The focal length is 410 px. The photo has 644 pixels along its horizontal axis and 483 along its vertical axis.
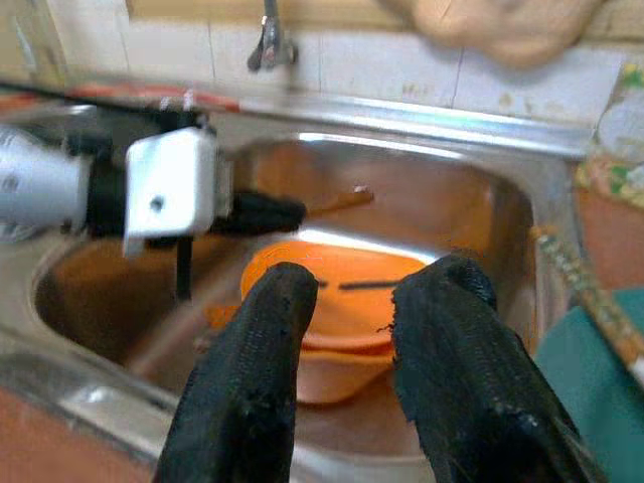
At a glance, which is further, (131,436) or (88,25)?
(88,25)

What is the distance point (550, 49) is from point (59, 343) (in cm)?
51.7

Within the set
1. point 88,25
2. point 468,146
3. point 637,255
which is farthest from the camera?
point 88,25

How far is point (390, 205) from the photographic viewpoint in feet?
1.67

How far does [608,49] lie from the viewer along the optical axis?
42.4 centimetres

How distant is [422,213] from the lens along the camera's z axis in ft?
1.62

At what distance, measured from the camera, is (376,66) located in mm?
534

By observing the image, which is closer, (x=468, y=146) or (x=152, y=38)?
(x=468, y=146)

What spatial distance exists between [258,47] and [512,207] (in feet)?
1.19

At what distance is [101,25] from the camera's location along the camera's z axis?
705 mm

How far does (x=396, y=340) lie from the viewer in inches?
3.48

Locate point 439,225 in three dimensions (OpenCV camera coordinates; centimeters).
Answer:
(14.3, -1.5, 48.7)

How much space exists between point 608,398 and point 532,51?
1.293 ft

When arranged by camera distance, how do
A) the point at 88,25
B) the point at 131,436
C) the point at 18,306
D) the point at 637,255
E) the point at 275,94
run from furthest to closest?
the point at 88,25 > the point at 275,94 > the point at 637,255 > the point at 18,306 > the point at 131,436

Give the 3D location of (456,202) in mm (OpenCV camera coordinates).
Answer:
(155, -41, 461)

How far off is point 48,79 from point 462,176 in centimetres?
77.0

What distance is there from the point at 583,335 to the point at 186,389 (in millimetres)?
189

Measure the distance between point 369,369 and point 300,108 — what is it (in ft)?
1.27

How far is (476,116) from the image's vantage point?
497mm

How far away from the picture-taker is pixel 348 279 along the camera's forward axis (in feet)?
1.59

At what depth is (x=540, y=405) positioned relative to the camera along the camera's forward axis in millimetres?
59

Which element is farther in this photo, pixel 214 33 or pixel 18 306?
pixel 214 33

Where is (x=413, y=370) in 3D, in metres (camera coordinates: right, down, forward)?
(0.018, 0.026, 0.079)
